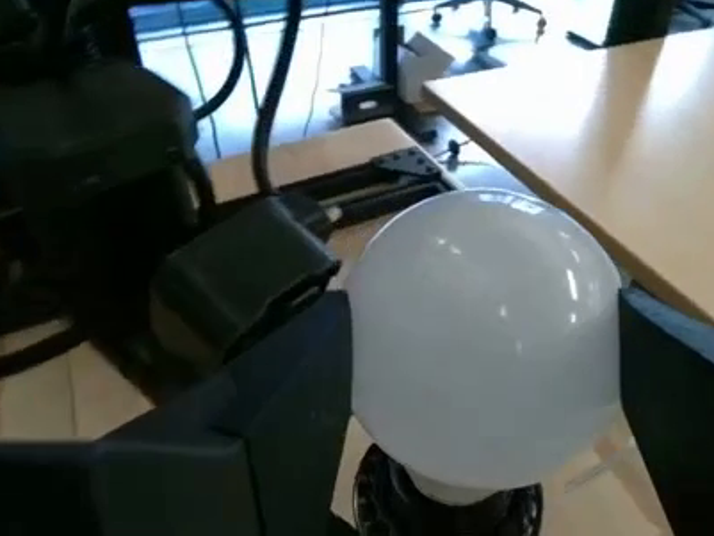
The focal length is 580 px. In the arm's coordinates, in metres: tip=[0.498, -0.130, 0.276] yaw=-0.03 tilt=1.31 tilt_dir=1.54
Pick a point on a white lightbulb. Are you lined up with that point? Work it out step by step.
White lightbulb: at (486, 332)
Going straight down, the gripper lands at: (488, 314)
Offset right in the image ≈ -0.002 m
Offset up in the image ≈ -0.012 m
Image right, in the arm's axes = (cos(yaw), sin(yaw)) = (cos(-0.03), sin(-0.03)) = (1.000, -0.030)
Image up, in the arm's axes = (-sin(yaw), cos(yaw)) = (0.030, 1.000)
Move = offset right * image right + offset up * image up = -0.002 * (1.000, -0.030) + (-0.012) * (0.030, 1.000) = (-0.002, -0.012) m
New position = tip + move = (0.498, -0.130) + (-0.002, -0.012) = (0.496, -0.142) m
Distance to move = sqrt((-0.002)^2 + (-0.012)^2) = 0.012 m
Lined up (within 0.02 m)? 0.012 < 0.02, so yes
